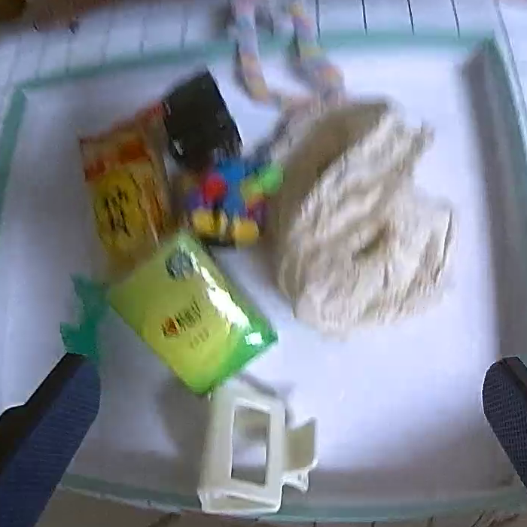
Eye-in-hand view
The distance from the camera to the snack packet near (181, 304) comes out to 183 millimeters.
The span of the snack packet near (181, 304) from edge to edge is 60 millimeters.
